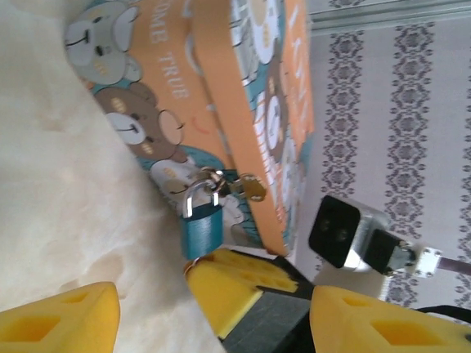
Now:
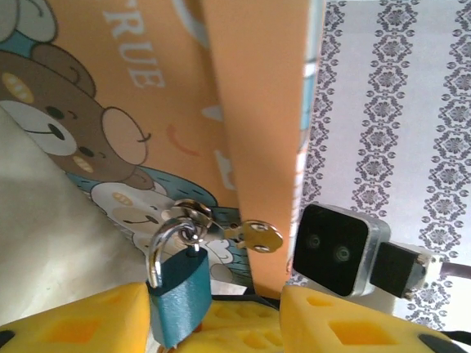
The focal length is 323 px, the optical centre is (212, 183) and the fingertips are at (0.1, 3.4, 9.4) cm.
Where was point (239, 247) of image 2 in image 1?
[242, 198]
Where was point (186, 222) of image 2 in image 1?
[208, 181]
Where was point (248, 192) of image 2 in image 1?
[238, 151]
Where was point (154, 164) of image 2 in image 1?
[186, 142]
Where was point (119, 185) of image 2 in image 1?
[167, 161]
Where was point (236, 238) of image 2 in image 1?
[239, 190]
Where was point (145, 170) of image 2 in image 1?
[181, 147]
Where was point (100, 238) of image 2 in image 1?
[154, 209]
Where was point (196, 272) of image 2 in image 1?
[214, 214]
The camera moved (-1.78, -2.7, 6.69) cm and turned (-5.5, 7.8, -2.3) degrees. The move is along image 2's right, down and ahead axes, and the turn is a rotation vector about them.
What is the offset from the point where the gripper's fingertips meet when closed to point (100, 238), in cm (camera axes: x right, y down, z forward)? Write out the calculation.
Match in image 1: (154, 209)
Lens distortion: small
Without the rotation = (154, 209) rotated by (5.5, -7.8, 2.3) degrees = (107, 175)
Disparity in y = 175 - 238 = -63 px
Pixels from centre = 175 - 183 = -8 px
Depth = (focal length * move down - pixels from centre * move ahead) / disparity = (323 * (-2.7) - (-8) * 6.69) / (-63) = (-872.1 - (-53.52)) / (-63) = -818.58 / (-63) = 13.0 cm
Right of the camera = (x - centre x) * depth / focal length = (100 - 212) * 13.0 / 323 = -4.5 cm
Down from the camera = (y - centre y) * depth / focal length = (238 - 183) * 13.0 / 323 = 2.2 cm
From the fingertips = (right, down, depth) - fingertips = (-4.5, 2.2, 13.0) - (0.1, 3.4, 9.4) = (-4.6, -1.2, 3.6) cm
Would closing now pinch that exact spot? no
